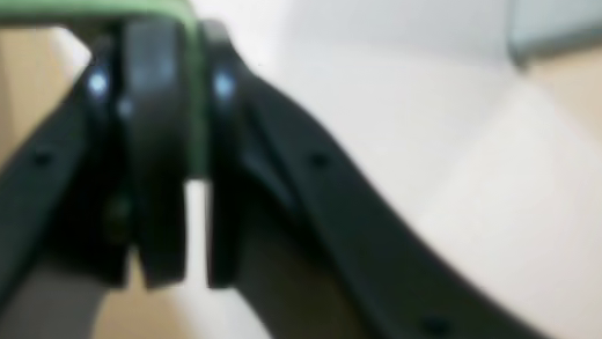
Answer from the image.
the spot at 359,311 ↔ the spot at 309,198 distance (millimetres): 18
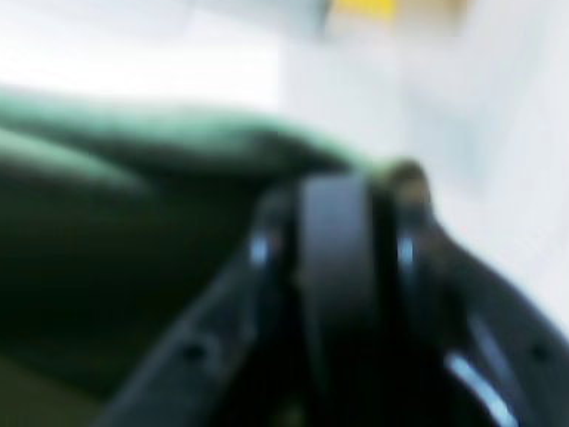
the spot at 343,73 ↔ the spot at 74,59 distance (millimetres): 209
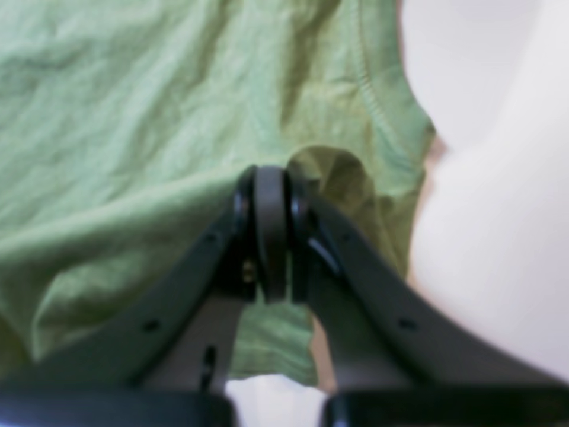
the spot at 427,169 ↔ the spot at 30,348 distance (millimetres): 233
